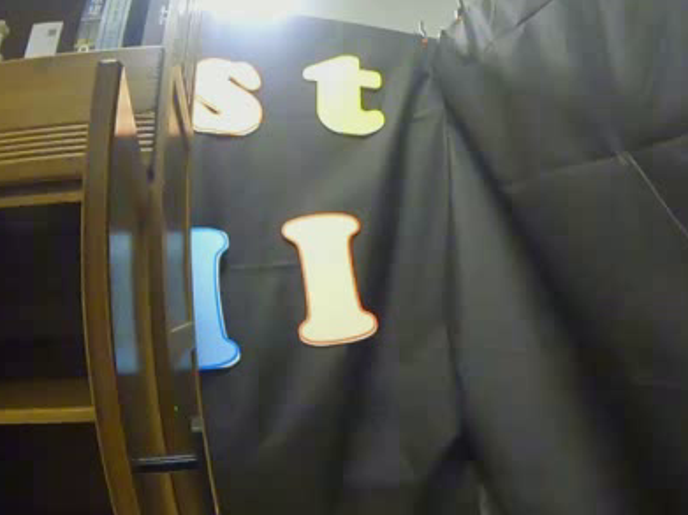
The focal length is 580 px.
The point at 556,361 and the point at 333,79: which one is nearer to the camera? The point at 556,361
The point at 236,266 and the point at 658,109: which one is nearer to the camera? The point at 658,109
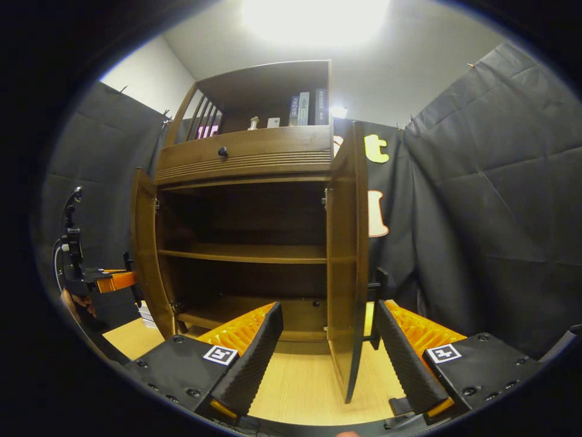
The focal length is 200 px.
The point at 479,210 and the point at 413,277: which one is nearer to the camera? The point at 479,210
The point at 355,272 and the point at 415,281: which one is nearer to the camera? The point at 355,272
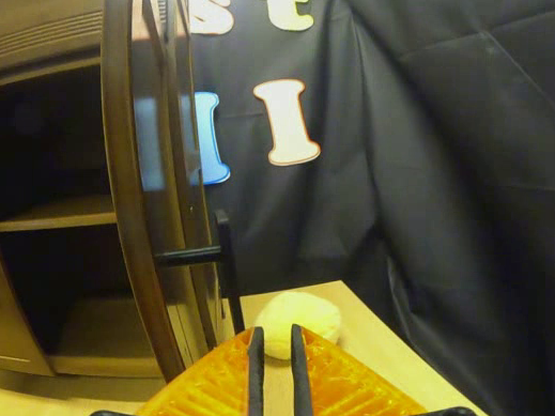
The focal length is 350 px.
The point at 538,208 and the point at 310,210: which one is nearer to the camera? The point at 538,208
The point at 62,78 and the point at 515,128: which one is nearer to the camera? The point at 62,78
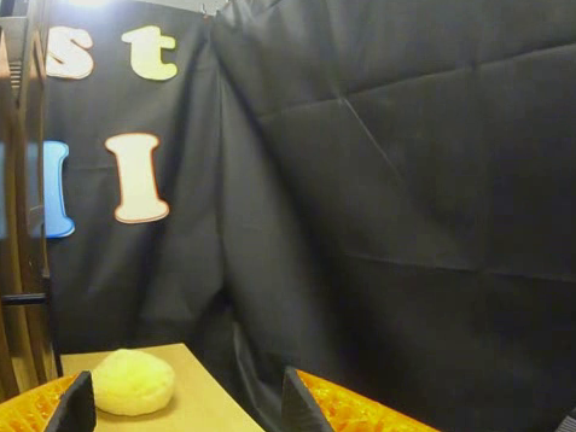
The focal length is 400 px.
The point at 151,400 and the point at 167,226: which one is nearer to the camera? The point at 151,400
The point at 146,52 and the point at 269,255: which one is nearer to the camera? The point at 269,255
